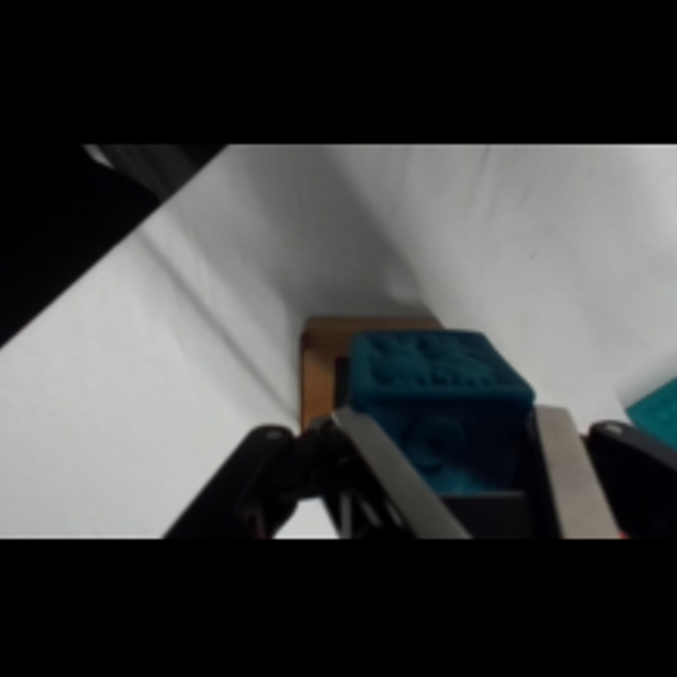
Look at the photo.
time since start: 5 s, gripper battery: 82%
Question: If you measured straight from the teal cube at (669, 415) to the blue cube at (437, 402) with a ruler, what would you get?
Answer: 239mm

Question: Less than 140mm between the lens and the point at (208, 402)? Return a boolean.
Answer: False

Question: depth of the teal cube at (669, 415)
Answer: 250mm

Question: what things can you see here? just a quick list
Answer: gripper, patterned cube, wooden item, white surface, teal object

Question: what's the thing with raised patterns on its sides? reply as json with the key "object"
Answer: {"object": "teal-blue cube"}

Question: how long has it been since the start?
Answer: 5 s

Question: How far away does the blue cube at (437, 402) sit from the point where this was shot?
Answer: 111mm

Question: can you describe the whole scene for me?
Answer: a gripper's two jaws are around a dark teal cube with raised patterns, and there's a brown wooden item just behind it. they're over a white surface with soft shadows, with a bit of another teal object at the right edge. the top left corner is dark.

